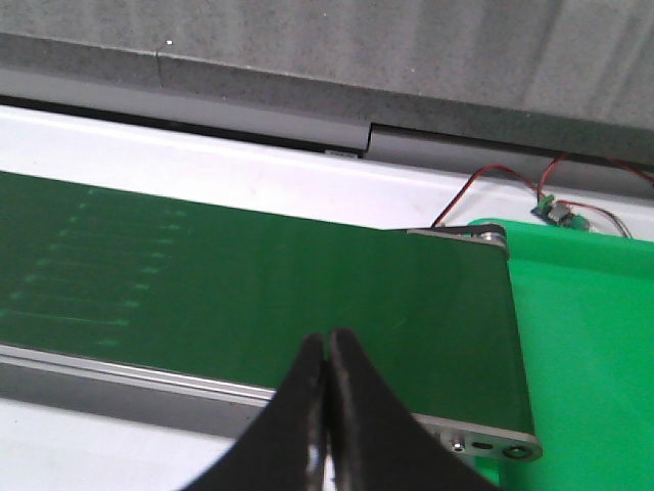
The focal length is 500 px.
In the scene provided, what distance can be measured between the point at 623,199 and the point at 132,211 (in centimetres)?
51.0

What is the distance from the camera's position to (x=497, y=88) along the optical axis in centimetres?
52.6

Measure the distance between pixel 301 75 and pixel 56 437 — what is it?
378 mm

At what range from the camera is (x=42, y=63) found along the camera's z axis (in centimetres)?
54.1

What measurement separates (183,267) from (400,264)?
0.509 ft

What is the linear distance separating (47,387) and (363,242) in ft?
0.771

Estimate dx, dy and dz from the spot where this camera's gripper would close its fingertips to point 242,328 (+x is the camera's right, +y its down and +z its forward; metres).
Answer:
(-0.054, 0.029, 0.204)

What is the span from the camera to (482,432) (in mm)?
282

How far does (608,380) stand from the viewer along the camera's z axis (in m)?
0.388

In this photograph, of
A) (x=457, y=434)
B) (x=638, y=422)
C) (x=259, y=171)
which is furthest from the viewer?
(x=259, y=171)

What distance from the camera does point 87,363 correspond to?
300 mm

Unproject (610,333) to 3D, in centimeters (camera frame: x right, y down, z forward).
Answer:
(23.8, 8.3, 42.1)

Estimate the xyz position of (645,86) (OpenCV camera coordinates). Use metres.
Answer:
(0.353, -0.161, 0.556)

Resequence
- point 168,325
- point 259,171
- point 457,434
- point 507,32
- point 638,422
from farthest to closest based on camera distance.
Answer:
point 507,32 → point 259,171 → point 638,422 → point 168,325 → point 457,434

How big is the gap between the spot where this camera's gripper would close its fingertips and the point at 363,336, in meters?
0.211

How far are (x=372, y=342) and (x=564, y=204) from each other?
0.328m

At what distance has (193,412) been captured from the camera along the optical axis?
33.0cm

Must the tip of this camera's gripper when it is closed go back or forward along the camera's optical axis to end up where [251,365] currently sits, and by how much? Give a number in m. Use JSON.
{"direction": "forward", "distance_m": 0.186}

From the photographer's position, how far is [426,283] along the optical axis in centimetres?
35.9

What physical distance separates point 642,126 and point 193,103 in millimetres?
465

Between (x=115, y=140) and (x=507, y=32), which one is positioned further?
(x=507, y=32)

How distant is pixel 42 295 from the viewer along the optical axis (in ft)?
1.069

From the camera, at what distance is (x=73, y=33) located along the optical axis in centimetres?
53.3

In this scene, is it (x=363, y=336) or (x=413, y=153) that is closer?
(x=363, y=336)

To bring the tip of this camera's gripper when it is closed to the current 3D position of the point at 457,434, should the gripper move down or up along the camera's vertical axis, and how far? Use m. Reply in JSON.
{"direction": "down", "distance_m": 0.081}

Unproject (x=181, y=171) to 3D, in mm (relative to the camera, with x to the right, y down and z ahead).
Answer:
(-151, -66, 536)

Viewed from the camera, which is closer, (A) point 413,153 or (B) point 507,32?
(A) point 413,153
